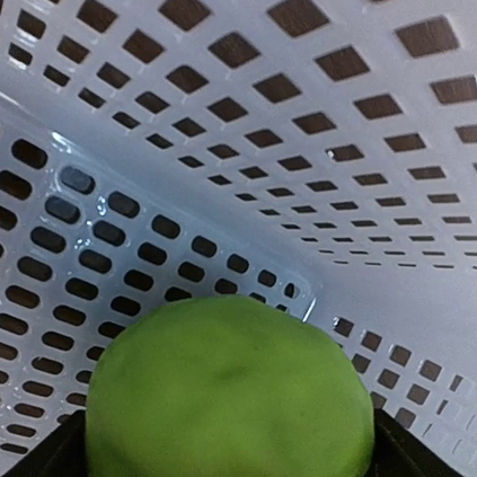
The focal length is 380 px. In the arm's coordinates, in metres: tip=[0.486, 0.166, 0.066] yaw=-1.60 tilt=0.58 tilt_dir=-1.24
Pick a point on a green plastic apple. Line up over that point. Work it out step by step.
Green plastic apple: pixel (223, 402)
Where the gripper would land: (162, 363)
Offset right in the image ≈ -0.010 m (measured in the arm's xy plane; from this camera angle, the point appears right of the landing spot)
Offset up in the image ≈ 0.026 m (measured in the arm's xy plane; from this camera angle, the point appears below the landing spot)
Image right, in the arm's axes = (cos(yaw), sin(yaw)) = (cos(-1.60), sin(-1.60)) = (-0.029, -1.000)
Image up, in the arm's axes = (-sin(yaw), cos(yaw)) = (1.000, -0.029)
Move = offset right × image right + offset up × image up = -0.010 × (-0.029, -1.000) + 0.026 × (1.000, -0.029) = (0.026, 0.009) m
Target = tip + move = (0.486, 0.166) + (0.026, 0.009) = (0.512, 0.175) m
Length of the move = √(0.026² + 0.009²) = 0.028 m
Already lined up (within 0.02 m)? 0.028 ≥ 0.02, so no
